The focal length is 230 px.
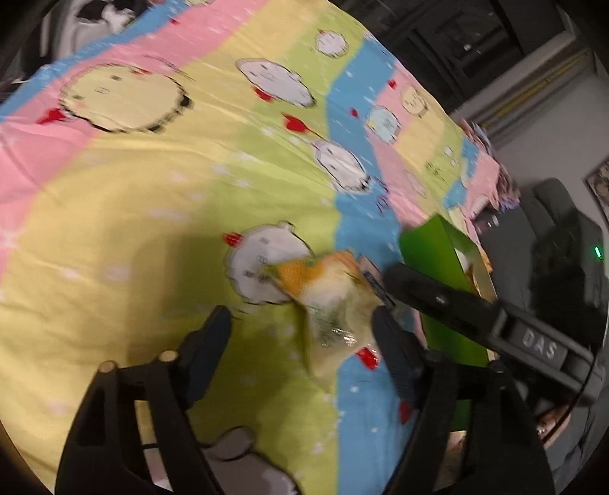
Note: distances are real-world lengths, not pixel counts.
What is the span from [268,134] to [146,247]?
18.6cm

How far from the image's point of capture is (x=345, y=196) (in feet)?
0.883

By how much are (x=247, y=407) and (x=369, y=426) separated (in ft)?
0.336

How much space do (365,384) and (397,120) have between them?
59.5 centimetres

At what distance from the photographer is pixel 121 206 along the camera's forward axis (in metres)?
0.113

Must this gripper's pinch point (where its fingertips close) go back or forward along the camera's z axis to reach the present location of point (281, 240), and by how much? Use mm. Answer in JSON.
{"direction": "forward", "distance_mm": 53}

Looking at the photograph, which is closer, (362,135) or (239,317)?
(239,317)

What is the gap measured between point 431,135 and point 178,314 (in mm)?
713

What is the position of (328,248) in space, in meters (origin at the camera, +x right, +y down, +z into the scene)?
(0.021, -0.001, 0.212)

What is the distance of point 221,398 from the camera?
0.100 metres

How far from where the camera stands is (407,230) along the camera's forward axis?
335 millimetres

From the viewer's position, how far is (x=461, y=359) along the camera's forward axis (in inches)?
7.38

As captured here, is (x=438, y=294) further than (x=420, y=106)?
No

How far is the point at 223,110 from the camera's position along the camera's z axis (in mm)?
214

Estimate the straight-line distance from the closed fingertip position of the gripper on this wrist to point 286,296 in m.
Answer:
0.034

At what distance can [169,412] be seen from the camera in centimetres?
4.5

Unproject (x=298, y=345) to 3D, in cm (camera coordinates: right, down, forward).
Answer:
(-0.4, 6.5, 14.8)

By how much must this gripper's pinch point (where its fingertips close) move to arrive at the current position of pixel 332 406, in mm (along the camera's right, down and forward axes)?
(19, 74, 5)

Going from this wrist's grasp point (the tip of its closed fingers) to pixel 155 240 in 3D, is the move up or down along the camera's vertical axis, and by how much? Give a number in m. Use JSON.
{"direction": "up", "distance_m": 0.040}

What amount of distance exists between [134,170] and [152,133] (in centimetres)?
4.7

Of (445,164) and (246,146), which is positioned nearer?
(246,146)

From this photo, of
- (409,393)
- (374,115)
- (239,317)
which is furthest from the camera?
(374,115)

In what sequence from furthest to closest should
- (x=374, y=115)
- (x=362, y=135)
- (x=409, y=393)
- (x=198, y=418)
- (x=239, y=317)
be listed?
(x=374, y=115), (x=362, y=135), (x=239, y=317), (x=198, y=418), (x=409, y=393)

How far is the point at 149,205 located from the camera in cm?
12.8

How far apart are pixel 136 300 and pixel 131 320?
12 mm

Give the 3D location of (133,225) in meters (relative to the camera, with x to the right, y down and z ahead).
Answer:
(-0.107, -0.015, 0.115)

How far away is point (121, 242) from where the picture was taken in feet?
0.350
